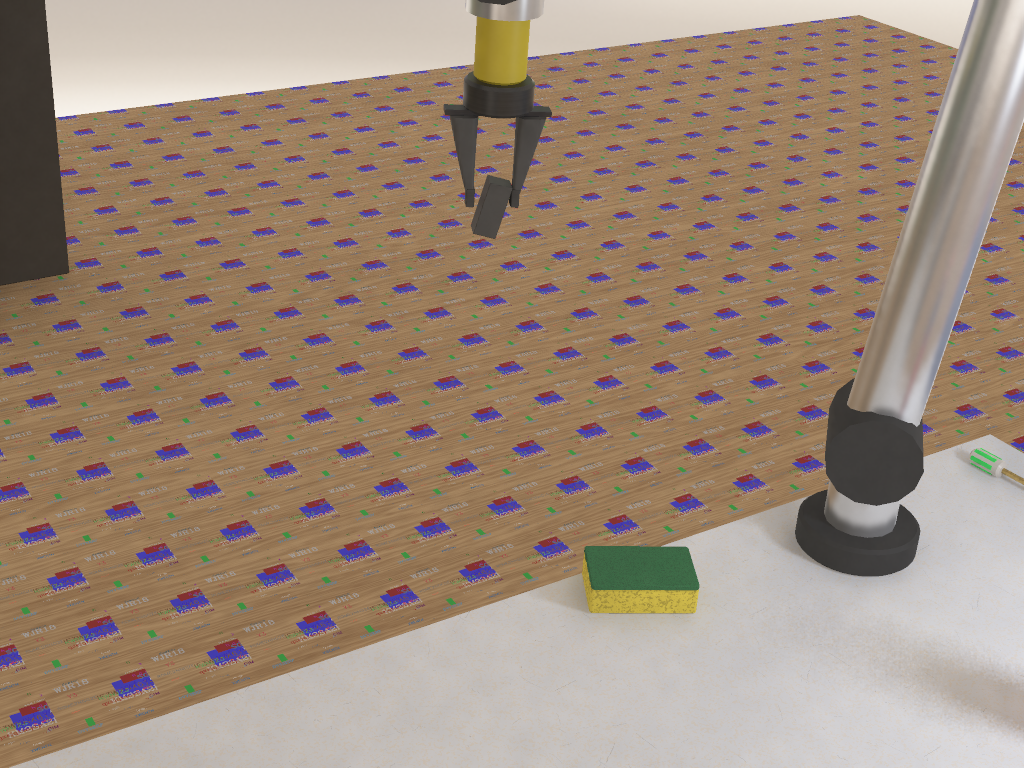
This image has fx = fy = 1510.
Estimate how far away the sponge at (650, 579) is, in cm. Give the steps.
Physical span ≈ 11.8 cm
Edges: (583, 579), (697, 579)
Span in the image = 697 − 583 = 114 px
Distance = focal length × physical span ÷ span in the image = 1510 × 11.8 ÷ 114 = 156.3 cm
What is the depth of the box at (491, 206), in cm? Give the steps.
Physical span ≈ 6.5 cm
Edges: (482, 235), (501, 178)
Span in the image = √((501 − 482)² + (235 − 178)²) = 60 px
Distance = focal length × physical span ÷ span in the image = 1510 × 6.5 ÷ 60 = 163.6 cm
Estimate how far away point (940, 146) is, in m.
1.464
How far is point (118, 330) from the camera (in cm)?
399.6
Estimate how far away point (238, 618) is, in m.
2.934
